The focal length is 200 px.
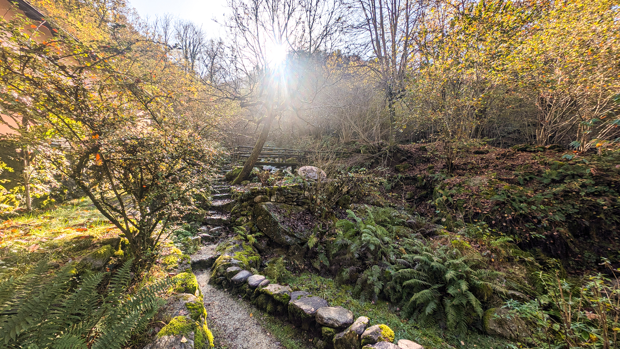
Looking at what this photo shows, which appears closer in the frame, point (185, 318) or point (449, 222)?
point (185, 318)

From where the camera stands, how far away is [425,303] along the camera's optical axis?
10.3 feet

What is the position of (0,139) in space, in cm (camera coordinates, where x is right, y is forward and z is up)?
(-386, 250, 44)

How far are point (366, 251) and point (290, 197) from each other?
2465 mm

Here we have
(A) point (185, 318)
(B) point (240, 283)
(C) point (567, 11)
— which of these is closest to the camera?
(A) point (185, 318)

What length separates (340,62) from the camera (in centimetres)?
1129

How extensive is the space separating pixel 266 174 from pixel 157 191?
354 centimetres

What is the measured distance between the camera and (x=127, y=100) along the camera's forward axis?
3113mm

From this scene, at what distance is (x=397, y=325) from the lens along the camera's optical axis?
9.84 ft

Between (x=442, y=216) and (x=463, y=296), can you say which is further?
(x=442, y=216)

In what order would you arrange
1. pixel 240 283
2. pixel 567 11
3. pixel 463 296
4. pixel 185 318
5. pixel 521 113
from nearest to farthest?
pixel 185 318, pixel 463 296, pixel 240 283, pixel 567 11, pixel 521 113

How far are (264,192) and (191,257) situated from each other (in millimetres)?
2240

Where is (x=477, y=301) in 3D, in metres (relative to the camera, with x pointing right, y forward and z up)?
(2.39, 2.86, -1.80)

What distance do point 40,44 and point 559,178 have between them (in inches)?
361

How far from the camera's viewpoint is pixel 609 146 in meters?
4.13

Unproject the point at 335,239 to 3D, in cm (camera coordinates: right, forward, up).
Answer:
(57, 448, -145)

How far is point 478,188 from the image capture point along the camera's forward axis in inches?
205

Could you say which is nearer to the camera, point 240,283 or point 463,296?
point 463,296

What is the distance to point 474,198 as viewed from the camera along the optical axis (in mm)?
5098

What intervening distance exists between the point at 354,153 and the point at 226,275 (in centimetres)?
727

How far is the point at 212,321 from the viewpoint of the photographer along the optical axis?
3.08 metres

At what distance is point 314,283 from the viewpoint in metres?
3.95

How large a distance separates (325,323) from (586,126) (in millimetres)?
7177
